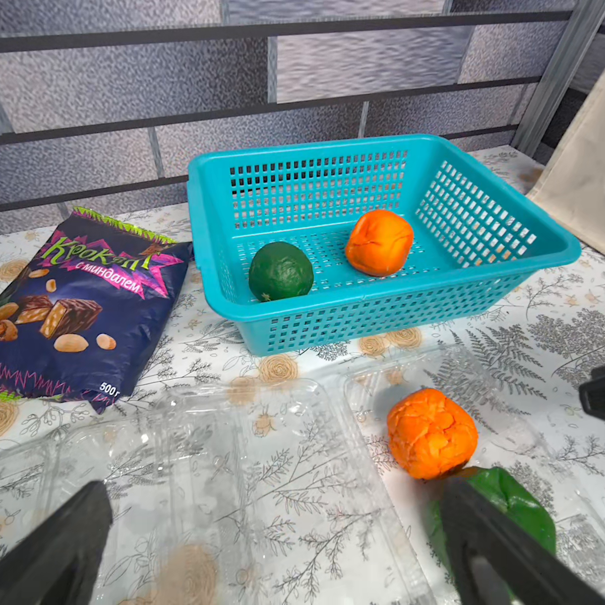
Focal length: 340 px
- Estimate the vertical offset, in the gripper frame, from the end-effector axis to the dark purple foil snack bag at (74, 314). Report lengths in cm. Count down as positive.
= 6.3
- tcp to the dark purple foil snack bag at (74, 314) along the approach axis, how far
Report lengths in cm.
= 21.0
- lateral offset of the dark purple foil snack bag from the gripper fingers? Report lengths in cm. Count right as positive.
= -17.8
